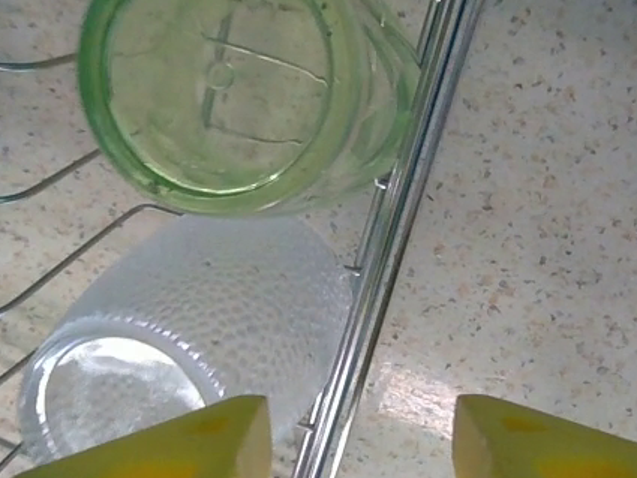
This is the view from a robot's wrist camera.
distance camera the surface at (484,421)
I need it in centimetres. Approx. 7.9 centimetres.
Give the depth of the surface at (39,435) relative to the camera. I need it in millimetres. Approx. 137 millimetres.
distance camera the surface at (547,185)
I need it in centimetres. Approx. 19.3 centimetres.
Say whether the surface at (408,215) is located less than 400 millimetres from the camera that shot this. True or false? True.
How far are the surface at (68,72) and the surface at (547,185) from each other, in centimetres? Approx. 18.9 centimetres.
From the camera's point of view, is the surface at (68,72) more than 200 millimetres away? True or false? True.
